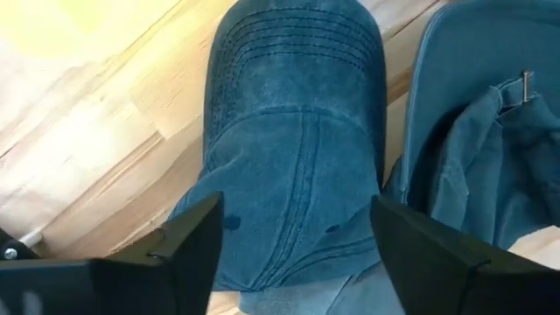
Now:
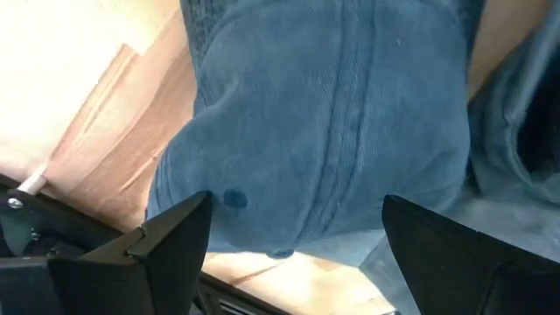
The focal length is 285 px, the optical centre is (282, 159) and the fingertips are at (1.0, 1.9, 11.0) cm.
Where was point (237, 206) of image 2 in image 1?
[232, 227]
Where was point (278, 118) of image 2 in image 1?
[266, 170]
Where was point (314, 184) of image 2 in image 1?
[284, 212]
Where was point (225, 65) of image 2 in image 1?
[234, 142]
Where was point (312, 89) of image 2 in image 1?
[286, 156]
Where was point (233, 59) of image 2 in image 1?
[240, 139]
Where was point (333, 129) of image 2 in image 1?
[297, 178]
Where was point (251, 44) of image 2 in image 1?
[251, 132]
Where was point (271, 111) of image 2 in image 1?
[262, 166]
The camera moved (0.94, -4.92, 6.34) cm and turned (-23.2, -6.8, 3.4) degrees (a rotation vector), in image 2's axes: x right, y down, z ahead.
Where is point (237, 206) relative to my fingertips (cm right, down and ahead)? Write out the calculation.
Same point in image 1: (232, 227)
Lens distortion: small
With the camera's turn undone = (232, 227) rotated by (23.2, 6.8, -3.4) degrees = (268, 111)
Shift in y = 111 - 206 = -95 px
Pixels from centre = 111 - 159 = -48 px
Depth = (focal length · move down - pixels from centre · move ahead) / shift = (285 · (-4.92) - (-48) · 6.34) / (-95) = (-1402.2 - (-304.32)) / (-95) = -1097.88 / (-95) = 11.6 cm
Right of the camera = (x - centre x) · depth / focal length = (237 - 282) · 11.6 / 285 = -1.8 cm
Down from the camera = (y - centre y) · depth / focal length = (206 - 159) · 11.6 / 285 = 1.9 cm
Offset = (right, down, depth) - fingertips = (-1.8, 1.9, 11.6) - (1.0, 1.9, 11.0) = (-2.8, 0.0, 0.6) cm
Would closing now pinch that exact spot? maybe
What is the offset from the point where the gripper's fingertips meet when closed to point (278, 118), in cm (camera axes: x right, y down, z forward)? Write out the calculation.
Same point in image 1: (266, 170)
Lens distortion: small
With the camera's turn undone = (266, 170) rotated by (23.2, 6.8, -3.4) degrees = (297, 50)
Shift in y = 50 - 118 = -68 px
Pixels from centre = 50 - 159 = -109 px
Depth = (focal length · move down - pixels from centre · move ahead) / shift = (285 · (-4.92) - (-109) · 6.34) / (-68) = (-1402.2 - (-691.06)) / (-68) = -711.14 / (-68) = 10.5 cm
Right of the camera = (x - centre x) · depth / focal length = (278 - 282) · 10.5 / 285 = -0.1 cm
Down from the camera = (y - centre y) · depth / focal length = (118 - 159) · 10.5 / 285 = -1.5 cm
Offset = (right, down, depth) - fingertips = (-0.1, -1.5, 10.5) - (1.0, 1.9, 11.0) = (-1.1, -3.4, -0.5) cm
Would closing now pinch that exact spot? no
